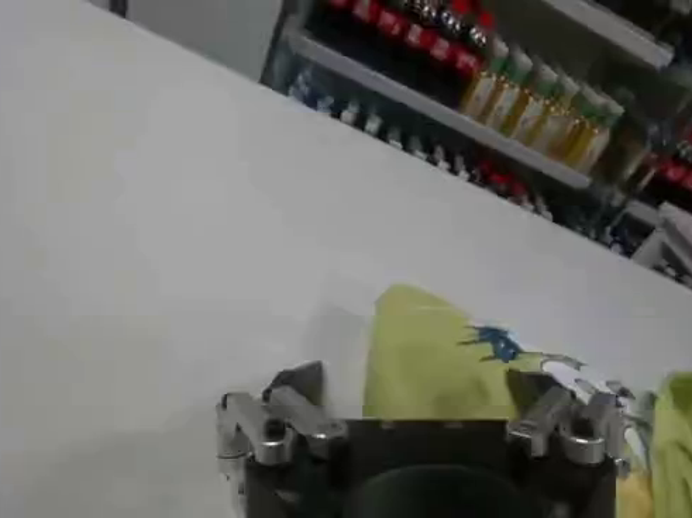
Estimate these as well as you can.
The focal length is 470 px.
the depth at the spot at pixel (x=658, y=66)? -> 113.6 centimeters
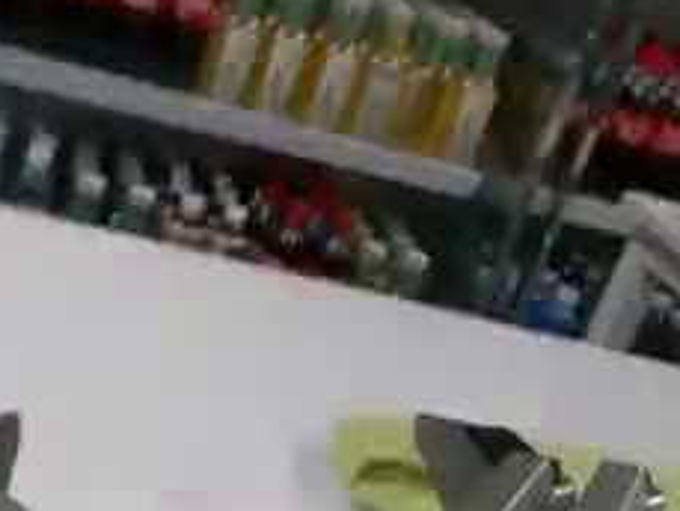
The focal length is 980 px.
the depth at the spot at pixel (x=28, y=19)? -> 123.2 centimeters
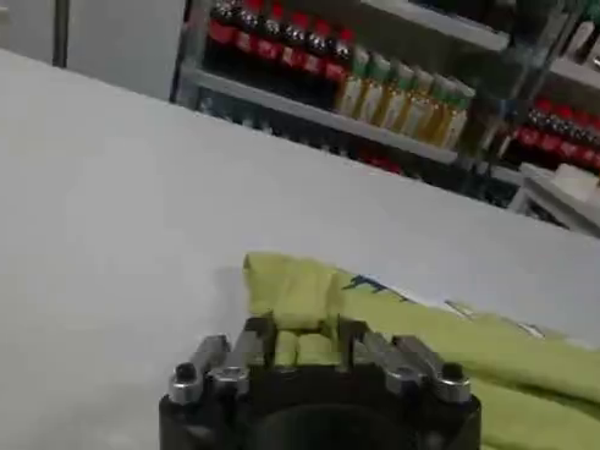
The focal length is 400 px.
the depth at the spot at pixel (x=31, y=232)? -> 23.7 centimeters
